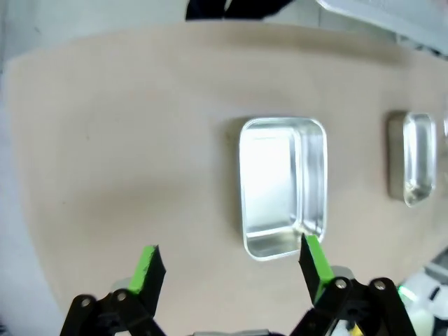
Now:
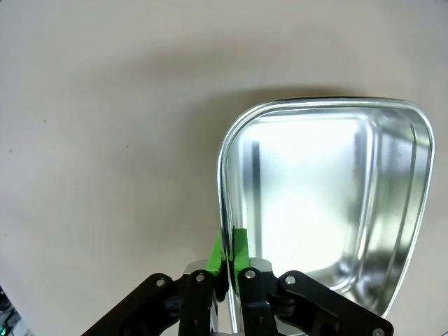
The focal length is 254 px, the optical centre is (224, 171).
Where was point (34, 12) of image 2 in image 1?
[114, 54]
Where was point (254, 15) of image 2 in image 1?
[236, 75]
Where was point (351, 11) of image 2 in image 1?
[282, 71]
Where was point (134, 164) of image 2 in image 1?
[177, 147]
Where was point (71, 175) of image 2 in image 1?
[136, 153]
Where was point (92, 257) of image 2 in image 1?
[141, 209]
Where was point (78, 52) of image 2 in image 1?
[147, 84]
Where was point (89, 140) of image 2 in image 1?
[151, 133]
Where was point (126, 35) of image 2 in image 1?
[176, 80]
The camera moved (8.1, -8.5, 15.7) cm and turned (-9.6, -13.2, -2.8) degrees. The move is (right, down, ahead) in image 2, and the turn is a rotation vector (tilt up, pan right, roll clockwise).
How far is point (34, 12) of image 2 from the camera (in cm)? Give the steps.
Same point in image 1: (114, 54)
Lens distortion: too large to triangulate
Estimated depth: about 13.2 cm
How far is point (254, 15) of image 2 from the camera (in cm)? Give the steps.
Same point in image 1: (236, 75)
Lens distortion: too large to triangulate
Estimated depth: about 14.5 cm
